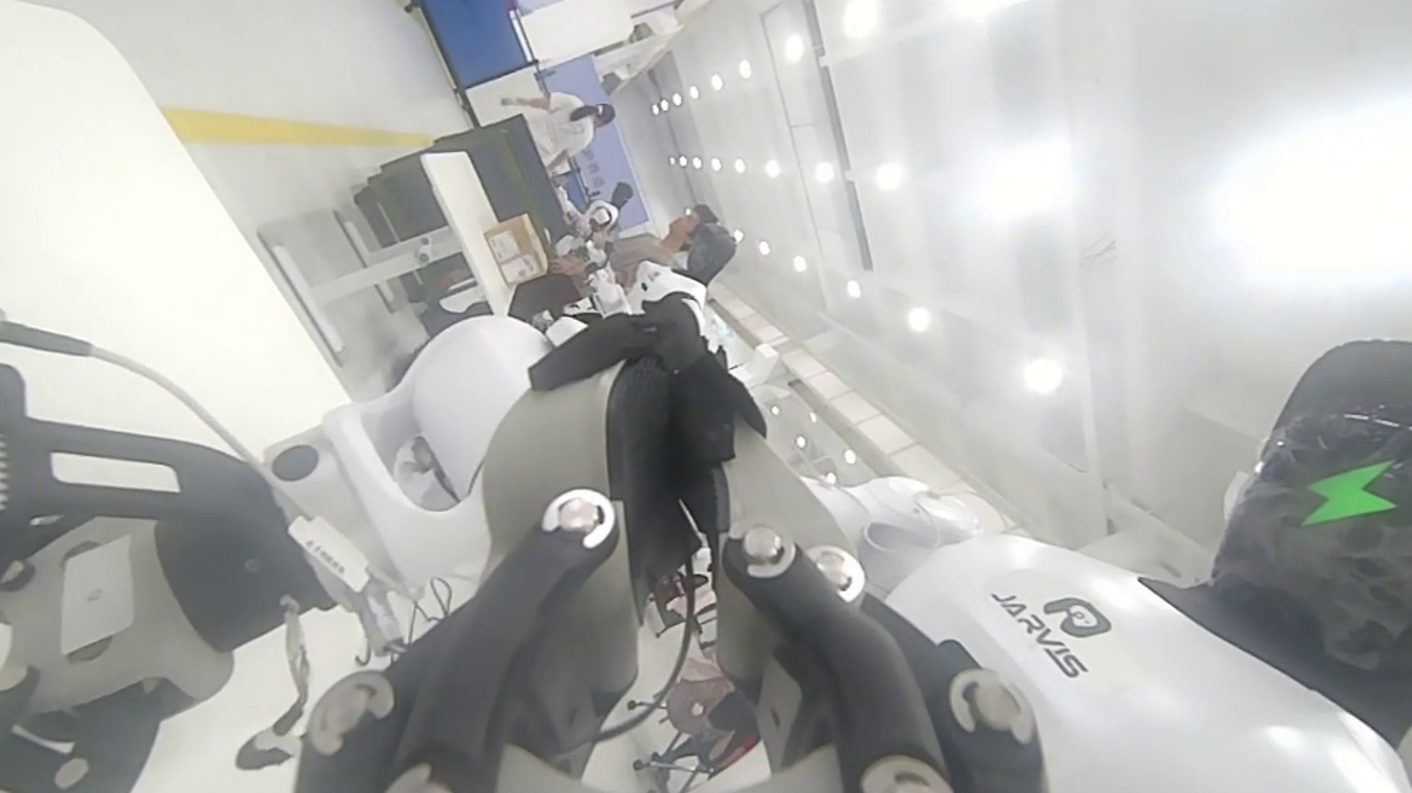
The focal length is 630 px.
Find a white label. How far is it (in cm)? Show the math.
Pixel: (98, 577)
Endpoints: (97, 546), (97, 641)
Apparent span = 641 - 546 = 95 px
Physical span ~ 3.4 cm
Distance from the camera = focal length * physical span / apparent span = 630 * 3.4 / 95 = 22.5 cm
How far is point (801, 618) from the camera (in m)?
0.08
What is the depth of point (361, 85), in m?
3.78
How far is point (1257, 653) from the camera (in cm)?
40.2
